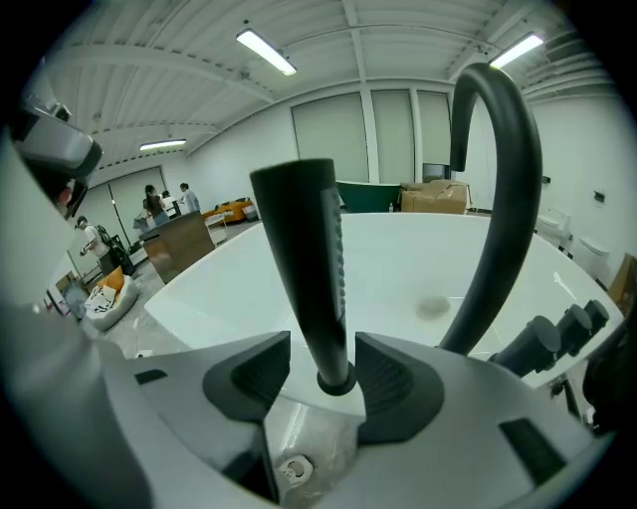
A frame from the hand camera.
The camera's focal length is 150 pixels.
Of the two, the spot at pixel <389, 233> and the spot at pixel <212, 331>, the one nearest the camera is the spot at pixel <212, 331>.
The estimated depth of the spot at pixel <215, 299> from the camera is 528 mm.
By my estimate, the spot at pixel <237, 273> is 638 mm from the camera.
By my estimate, the spot at pixel <413, 241> is 652 mm from the camera.
The spot at pixel <261, 153> and the spot at pixel <248, 323> differ in depth, and the closer of them is the spot at pixel <248, 323>.
Measured point to point, the spot at pixel <212, 331> and the spot at pixel <261, 153> are 4129 mm apart.
